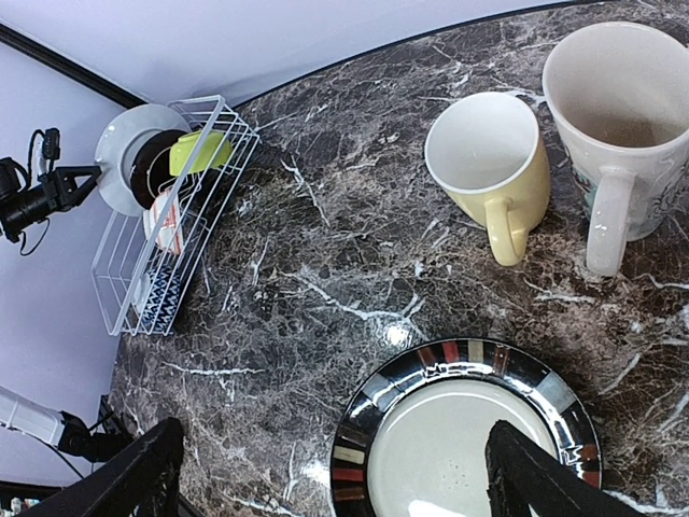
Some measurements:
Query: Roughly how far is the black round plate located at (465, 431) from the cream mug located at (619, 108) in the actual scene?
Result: 26 centimeters
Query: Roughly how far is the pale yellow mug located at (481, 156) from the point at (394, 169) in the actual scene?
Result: 15 centimeters
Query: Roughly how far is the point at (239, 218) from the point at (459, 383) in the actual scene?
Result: 41 centimeters
